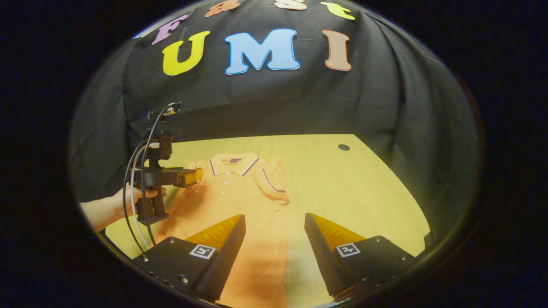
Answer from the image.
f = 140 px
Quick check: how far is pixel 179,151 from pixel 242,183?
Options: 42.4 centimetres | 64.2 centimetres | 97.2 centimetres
42.4 centimetres
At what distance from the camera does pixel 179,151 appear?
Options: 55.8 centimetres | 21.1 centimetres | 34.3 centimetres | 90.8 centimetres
55.8 centimetres
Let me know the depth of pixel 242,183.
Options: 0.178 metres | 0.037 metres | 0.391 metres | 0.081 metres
0.391 metres
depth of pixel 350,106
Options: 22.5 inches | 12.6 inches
22.5 inches
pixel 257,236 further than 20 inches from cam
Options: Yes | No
No
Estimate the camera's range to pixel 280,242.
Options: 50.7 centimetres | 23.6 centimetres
23.6 centimetres
